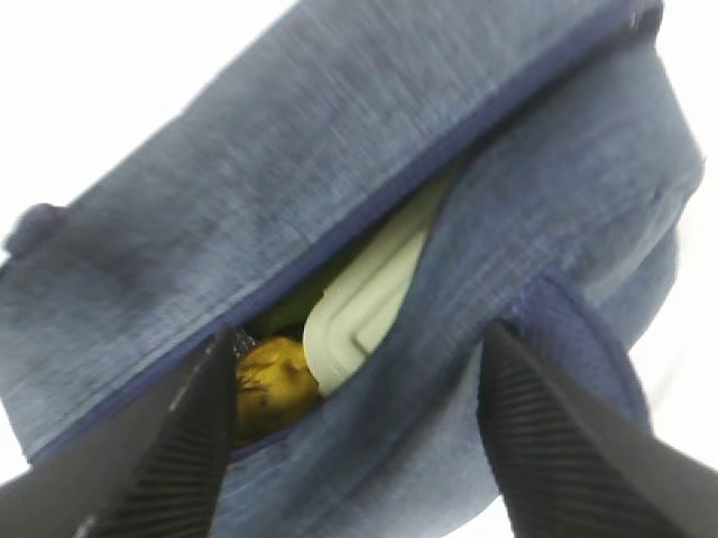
fingertip approach distance the bag seen at 165,221 (centimetres)	4.0
the bag seen at 165,221 up/down offset (gripper frame) (centimetres; positive means down)	-1.8
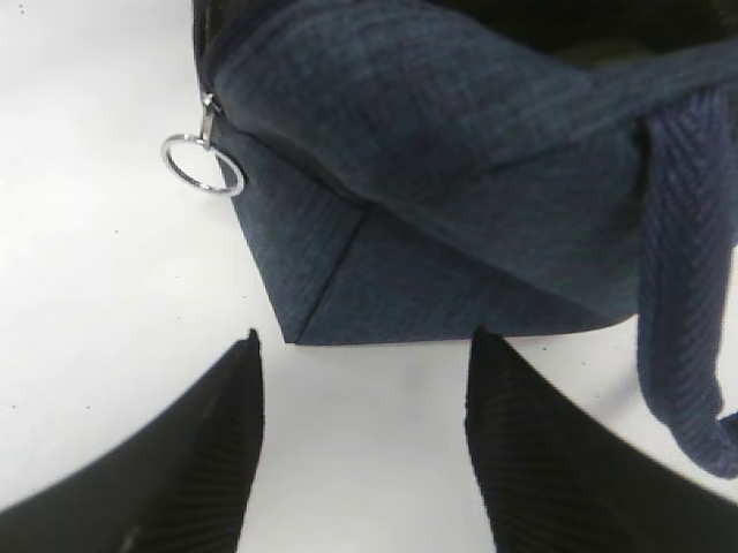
the bag seen at 454,173 up/down offset (gripper frame) (centimetres; count down as positive)	-4.5
